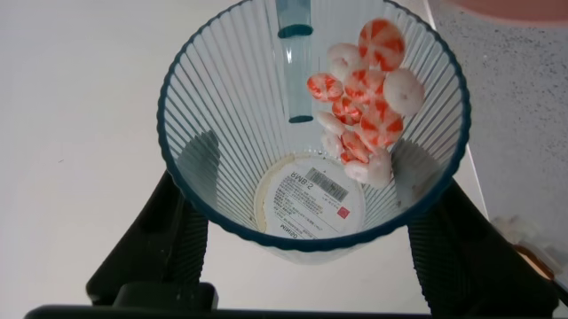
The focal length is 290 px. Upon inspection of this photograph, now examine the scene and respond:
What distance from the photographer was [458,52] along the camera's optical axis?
1.046 ft

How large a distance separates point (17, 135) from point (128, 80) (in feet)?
0.47

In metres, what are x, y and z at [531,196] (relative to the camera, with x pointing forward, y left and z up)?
(0.475, -0.423, -0.063)

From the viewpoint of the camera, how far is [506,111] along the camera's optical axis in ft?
1.09

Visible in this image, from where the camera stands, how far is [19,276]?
0.40 m

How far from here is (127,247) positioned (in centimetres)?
7.3

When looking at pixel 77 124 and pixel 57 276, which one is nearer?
pixel 77 124

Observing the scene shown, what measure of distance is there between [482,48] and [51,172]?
0.50 meters

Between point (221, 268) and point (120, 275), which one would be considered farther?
point (221, 268)

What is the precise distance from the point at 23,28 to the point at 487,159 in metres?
0.69

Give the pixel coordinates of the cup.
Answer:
(312, 133)

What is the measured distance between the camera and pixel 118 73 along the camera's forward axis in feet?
1.04

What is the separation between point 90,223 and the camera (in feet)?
1.29

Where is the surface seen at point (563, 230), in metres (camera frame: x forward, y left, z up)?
(0.481, -0.481, -0.123)

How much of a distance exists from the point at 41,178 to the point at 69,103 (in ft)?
0.35

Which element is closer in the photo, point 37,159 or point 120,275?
point 120,275

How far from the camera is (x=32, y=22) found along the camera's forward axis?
287 mm

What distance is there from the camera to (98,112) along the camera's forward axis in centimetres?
33.3
